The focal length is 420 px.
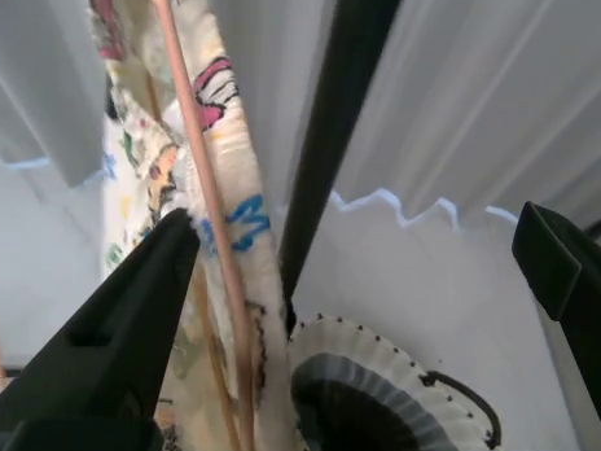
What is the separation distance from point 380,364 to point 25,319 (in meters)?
0.866

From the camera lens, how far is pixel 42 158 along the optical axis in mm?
1242

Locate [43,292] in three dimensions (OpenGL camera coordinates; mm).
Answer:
(-646, -168, -1097)

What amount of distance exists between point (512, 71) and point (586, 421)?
970 millimetres

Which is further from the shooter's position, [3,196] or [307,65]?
[3,196]

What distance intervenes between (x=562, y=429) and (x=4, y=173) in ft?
5.726

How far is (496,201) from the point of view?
1403 millimetres

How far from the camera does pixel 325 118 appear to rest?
0.215m

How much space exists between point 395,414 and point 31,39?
1077 millimetres

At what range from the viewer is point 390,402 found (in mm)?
859

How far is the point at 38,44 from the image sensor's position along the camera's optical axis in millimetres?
892

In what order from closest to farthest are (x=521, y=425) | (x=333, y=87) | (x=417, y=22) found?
(x=333, y=87)
(x=417, y=22)
(x=521, y=425)

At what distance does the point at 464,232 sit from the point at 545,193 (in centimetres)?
29.9

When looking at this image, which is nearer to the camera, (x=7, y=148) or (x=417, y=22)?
(x=417, y=22)

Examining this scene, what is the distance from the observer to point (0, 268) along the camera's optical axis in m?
1.110

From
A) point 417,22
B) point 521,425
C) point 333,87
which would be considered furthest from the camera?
point 521,425

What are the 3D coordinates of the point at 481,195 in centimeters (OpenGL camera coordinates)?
(59.4, 10.1, -134.4)

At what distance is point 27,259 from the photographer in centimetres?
113.0

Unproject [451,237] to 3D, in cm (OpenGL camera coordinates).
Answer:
(49.3, -3.9, -134.5)

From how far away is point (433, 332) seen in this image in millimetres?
1204

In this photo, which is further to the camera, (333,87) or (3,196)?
(3,196)

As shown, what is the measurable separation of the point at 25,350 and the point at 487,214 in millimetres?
1386

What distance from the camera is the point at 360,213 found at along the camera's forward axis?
132.3 cm
